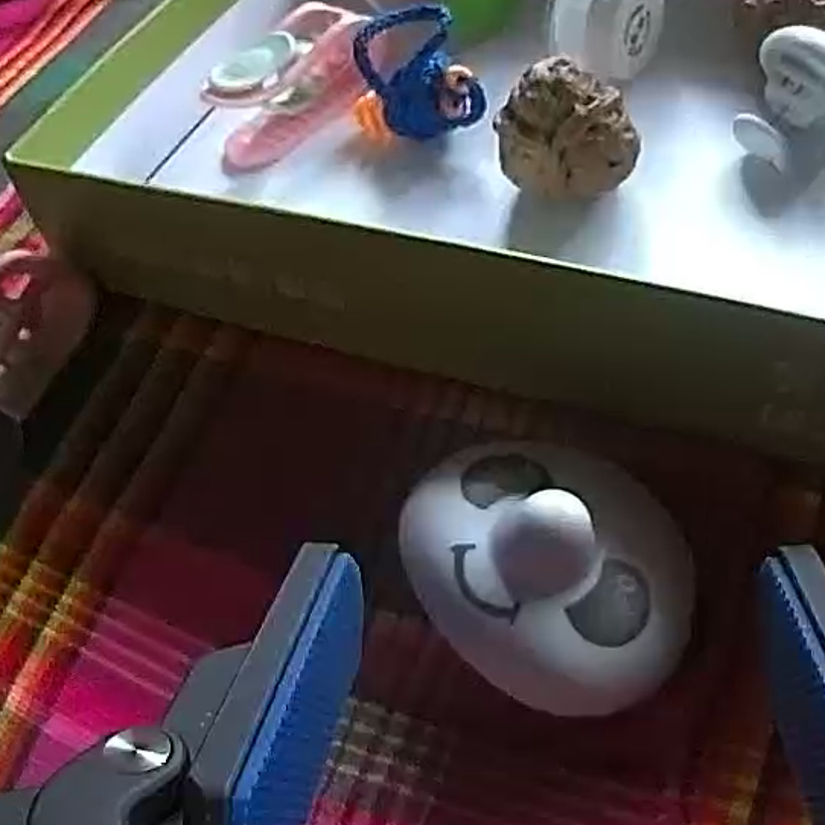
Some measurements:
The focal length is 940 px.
The rough walnut near column 568, row 137: how wide (cm)? Roughly is fine.
Answer: 3 centimetres
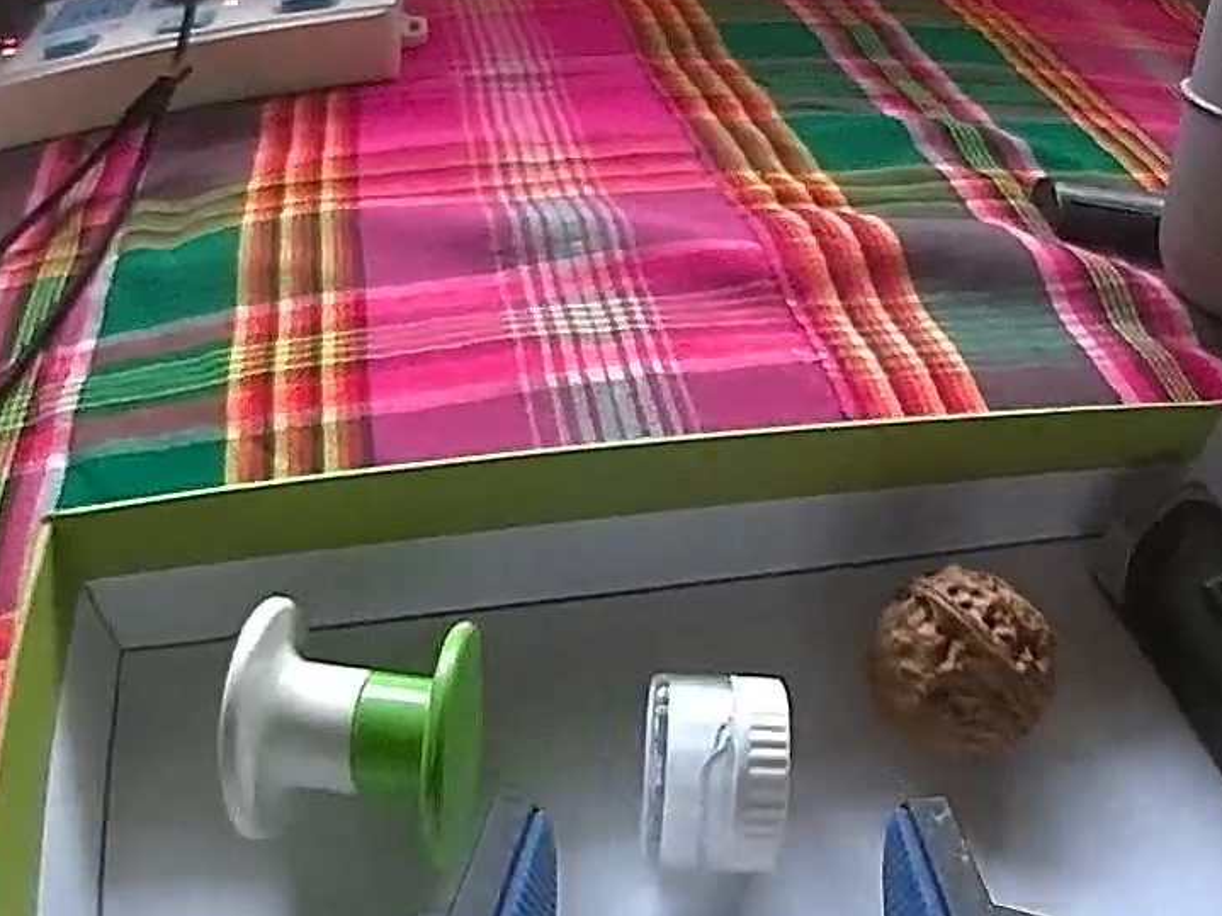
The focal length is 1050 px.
The white cap near column 712, row 729: how wide (cm)? Roughly is fine.
Answer: 2 centimetres
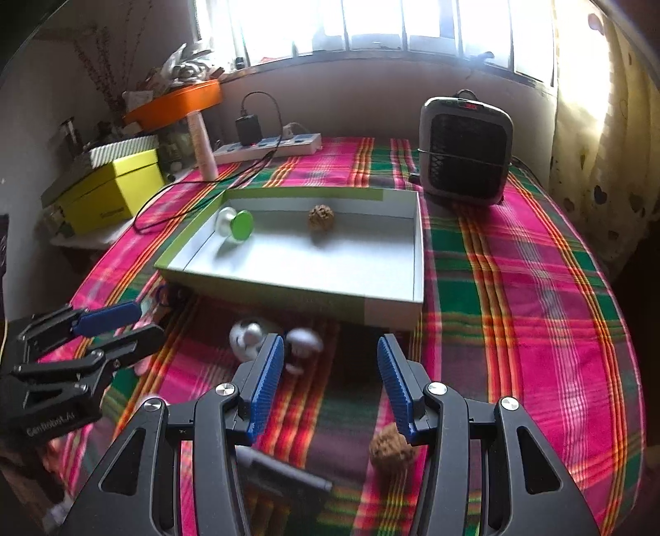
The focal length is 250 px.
The walnut near column 321, row 216: how wide (cm)? Roughly is fine.
Answer: 3 centimetres
